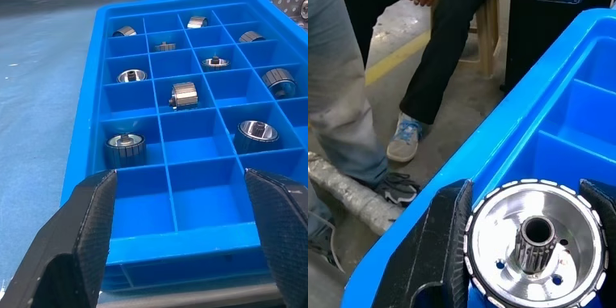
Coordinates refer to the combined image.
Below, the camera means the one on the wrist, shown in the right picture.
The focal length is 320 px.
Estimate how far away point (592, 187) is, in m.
0.09
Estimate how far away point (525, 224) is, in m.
0.08
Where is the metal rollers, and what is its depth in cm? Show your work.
Location: (535, 259)
Edges: (475, 287), (598, 215)
Size in pixels = √((598 - 475)² + (287 - 215)²) = 143 px
Real size ≈ 3.5 cm
Distance from the camera = focal length × real size / size in pixels = 320 × 3.5 / 143 = 7.8 cm
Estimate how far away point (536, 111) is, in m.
0.16
